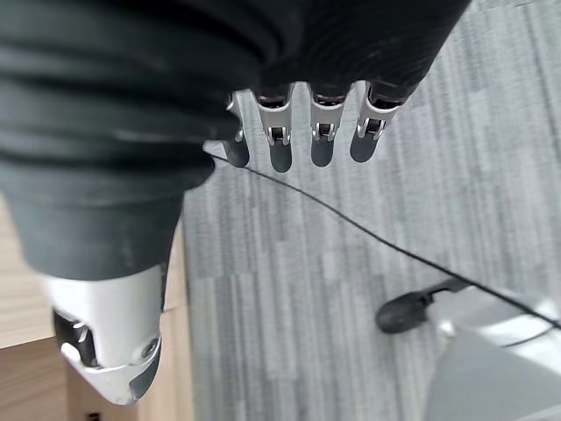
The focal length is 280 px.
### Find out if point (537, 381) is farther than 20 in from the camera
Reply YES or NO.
NO.

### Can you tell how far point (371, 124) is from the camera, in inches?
Approx. 5.5 in.

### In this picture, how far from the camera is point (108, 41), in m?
Approx. 0.041 m.

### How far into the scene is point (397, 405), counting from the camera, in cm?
Approx. 55.6 cm.

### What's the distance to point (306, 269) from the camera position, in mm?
Approx. 622 mm.

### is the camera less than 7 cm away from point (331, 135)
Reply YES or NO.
NO.

